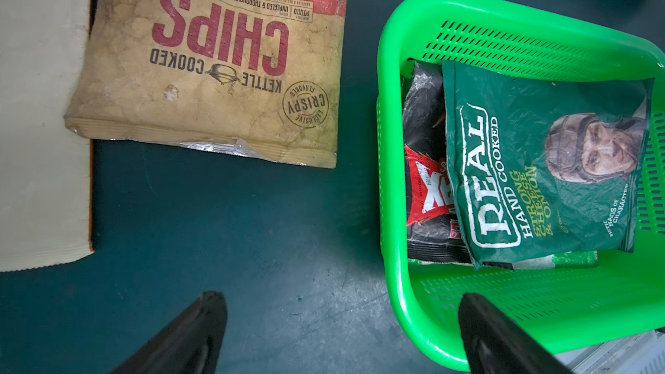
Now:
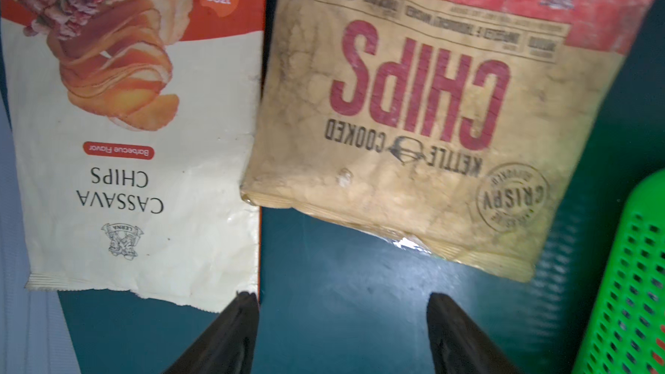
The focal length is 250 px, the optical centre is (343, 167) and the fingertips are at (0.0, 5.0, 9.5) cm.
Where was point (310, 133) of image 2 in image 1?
[135, 58]
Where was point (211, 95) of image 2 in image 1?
[29, 36]
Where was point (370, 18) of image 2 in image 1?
out of view
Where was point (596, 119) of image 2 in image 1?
[341, 52]
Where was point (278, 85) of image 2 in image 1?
[104, 25]
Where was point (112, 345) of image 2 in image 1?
out of view
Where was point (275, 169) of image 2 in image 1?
[103, 90]
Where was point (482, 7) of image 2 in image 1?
out of view
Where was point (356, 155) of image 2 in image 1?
[179, 75]
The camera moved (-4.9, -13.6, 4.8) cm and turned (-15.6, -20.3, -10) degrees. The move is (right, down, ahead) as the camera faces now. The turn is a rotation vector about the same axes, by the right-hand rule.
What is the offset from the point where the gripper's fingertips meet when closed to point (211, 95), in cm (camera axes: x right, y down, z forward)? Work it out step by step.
Same point in image 1: (29, 36)
Lens distortion: small
With the camera's turn undone = (29, 36) rotated by (15.6, 20.3, 10) degrees = (183, -51)
Shift in y = -51 - 95 = -146 px
Pixels from centre = -51 - 167 = -218 px
Depth = (focal length * move down - pixels from centre * move ahead) / shift = (250 * (-13.6) - (-218) * 4.8) / (-146) = (-3400 - (-1046.4)) / (-146) = -2353.6 / (-146) = 16.1 cm
Right of the camera ≈ -8.5 cm
Down from the camera ≈ -4.3 cm
From the fingertips = (right, down, depth) - fingertips = (-8.5, -4.3, 16.1) - (0.0, 5.0, 9.5) = (-8.5, -9.3, 6.6) cm
Between the fingers? no
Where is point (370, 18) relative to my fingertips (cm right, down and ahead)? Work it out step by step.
Same point in image 1: out of view, so can't triangulate
Estimated depth ≈ 15.1 cm
Right of the camera ≈ 1.6 cm
Down from the camera ≈ -8.5 cm
From the fingertips = (right, down, depth) - fingertips = (1.6, -8.5, 15.1) - (0.0, 5.0, 9.5) = (1.6, -13.5, 5.6) cm
Between the fingers? no
